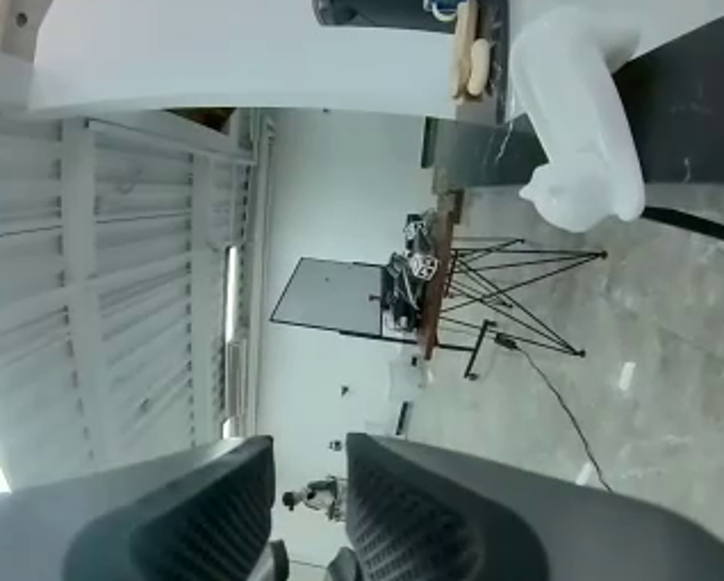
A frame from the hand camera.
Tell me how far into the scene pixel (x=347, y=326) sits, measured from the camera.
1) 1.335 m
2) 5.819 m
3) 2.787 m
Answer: 3
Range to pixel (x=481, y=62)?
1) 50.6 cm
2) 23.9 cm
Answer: 1
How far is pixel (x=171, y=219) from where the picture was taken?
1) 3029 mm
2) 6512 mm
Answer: 1
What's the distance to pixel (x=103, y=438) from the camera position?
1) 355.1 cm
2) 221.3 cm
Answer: 2
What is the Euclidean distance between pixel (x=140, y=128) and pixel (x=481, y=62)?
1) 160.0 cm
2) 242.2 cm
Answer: 2
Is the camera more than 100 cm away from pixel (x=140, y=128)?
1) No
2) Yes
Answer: 2
